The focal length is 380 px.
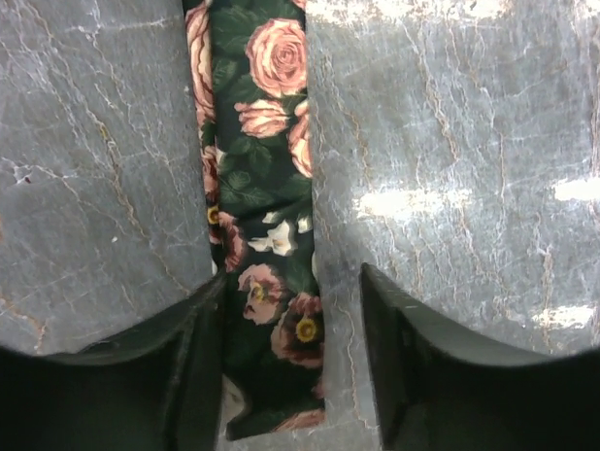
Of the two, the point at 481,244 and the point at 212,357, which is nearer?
the point at 212,357

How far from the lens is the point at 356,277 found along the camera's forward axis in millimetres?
158

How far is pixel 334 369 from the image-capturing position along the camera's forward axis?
0.561 feet

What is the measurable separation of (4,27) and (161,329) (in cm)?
11.6

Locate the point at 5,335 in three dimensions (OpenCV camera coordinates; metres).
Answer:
(-0.121, 0.045, 0.156)

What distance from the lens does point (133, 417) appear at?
0.061 meters

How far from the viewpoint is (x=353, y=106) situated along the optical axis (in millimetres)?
139

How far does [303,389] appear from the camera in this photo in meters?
0.129

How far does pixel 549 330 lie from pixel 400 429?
0.398 ft

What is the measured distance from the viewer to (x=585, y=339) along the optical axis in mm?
175

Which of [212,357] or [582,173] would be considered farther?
[582,173]

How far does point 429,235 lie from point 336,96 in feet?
0.219

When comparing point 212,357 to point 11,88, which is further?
point 11,88

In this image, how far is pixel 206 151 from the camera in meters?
0.132

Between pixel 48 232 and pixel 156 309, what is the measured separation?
0.050 m

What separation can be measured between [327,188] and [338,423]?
4.47 inches

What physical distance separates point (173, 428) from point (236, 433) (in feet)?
0.194

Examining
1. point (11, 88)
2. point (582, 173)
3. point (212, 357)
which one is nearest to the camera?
point (212, 357)

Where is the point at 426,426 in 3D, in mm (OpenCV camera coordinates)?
(25, 39, 73)

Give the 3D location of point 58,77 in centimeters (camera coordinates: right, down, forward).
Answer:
(-8.2, -5.1, 13.0)

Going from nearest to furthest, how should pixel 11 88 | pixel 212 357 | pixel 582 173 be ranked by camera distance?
pixel 212 357, pixel 11 88, pixel 582 173

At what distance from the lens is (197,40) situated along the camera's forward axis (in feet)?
0.399

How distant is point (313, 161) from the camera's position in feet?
0.471
